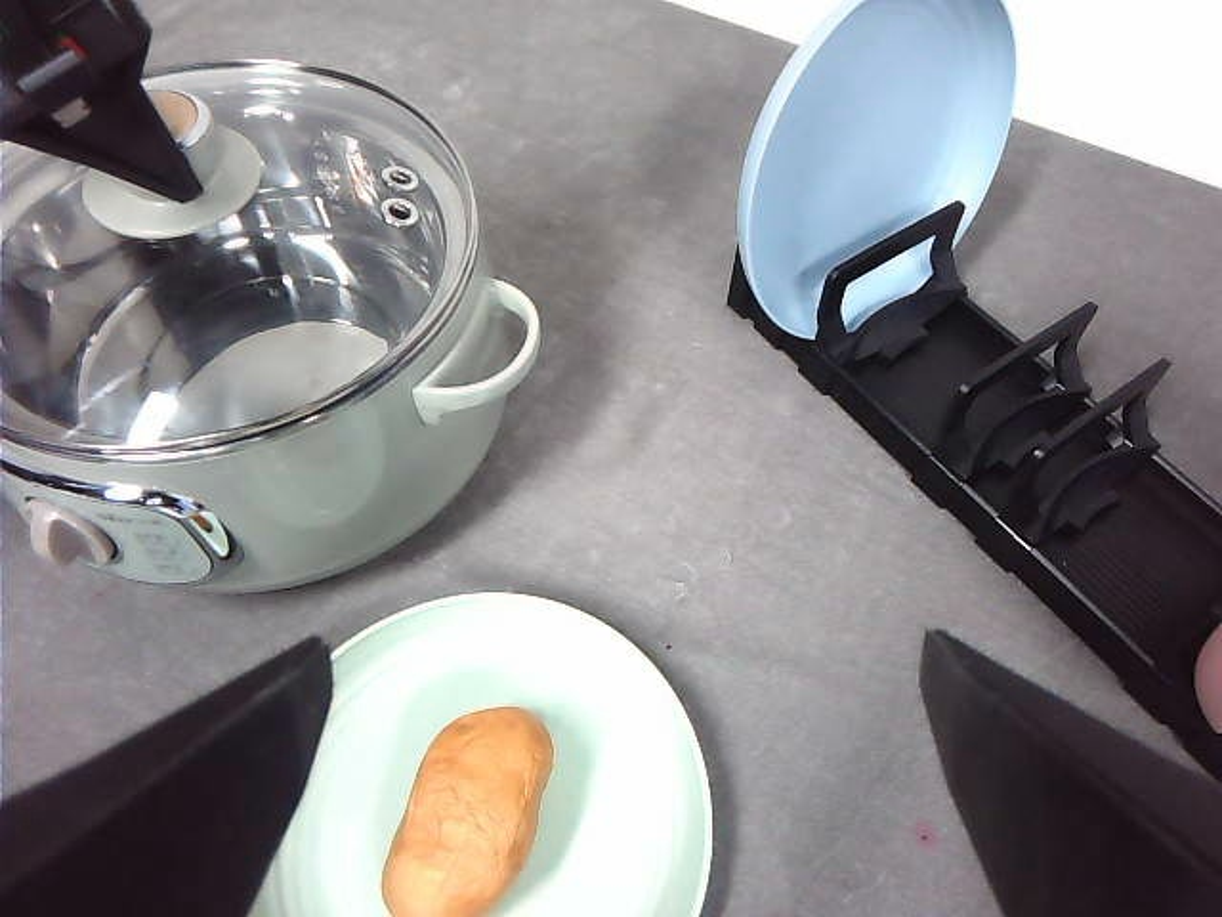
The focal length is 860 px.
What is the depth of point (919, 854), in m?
0.385
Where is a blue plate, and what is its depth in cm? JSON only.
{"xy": [884, 123], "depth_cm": 48.6}
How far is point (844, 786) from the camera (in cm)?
40.0
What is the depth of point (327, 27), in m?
0.725
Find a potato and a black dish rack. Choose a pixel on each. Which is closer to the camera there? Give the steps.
Potato: at (464, 835), depth ≈ 33.1 cm
Black dish rack: at (1062, 488), depth ≈ 45.8 cm
Compare the depths: 33.1 < 45.8
Answer: potato
